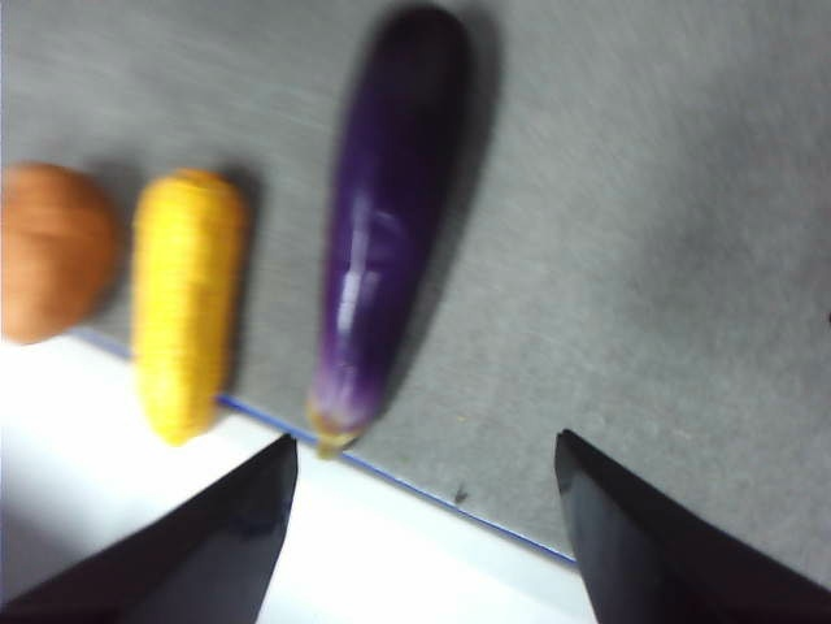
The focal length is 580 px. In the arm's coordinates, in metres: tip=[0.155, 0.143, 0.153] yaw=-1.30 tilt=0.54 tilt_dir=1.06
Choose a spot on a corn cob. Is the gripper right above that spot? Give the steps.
Corn cob: pixel (188, 299)
Spot straight below the gripper: (550, 382)
Error right in the picture ≈ -0.154 m
Error up in the picture ≈ 0.032 m
Picture right, in the arm's axes = (cos(yaw), sin(yaw)) = (cos(-1.30), sin(-1.30)) = (0.267, -0.964)
Picture up, in the arm's axes = (-sin(yaw), cos(yaw)) = (0.964, 0.267)
Move = error right × picture right + error up × picture up = -0.154 × (0.267, -0.964) + 0.032 × (0.964, 0.267) = (-0.010, 0.157) m
Goal = tip + move = (0.155, 0.143) + (-0.010, 0.157) = (0.145, 0.300) m
Distance to move = √((-0.010)² + 0.157²) = 0.157 m
Lined up (within 0.02 m)? 0.157 ≥ 0.02, so no
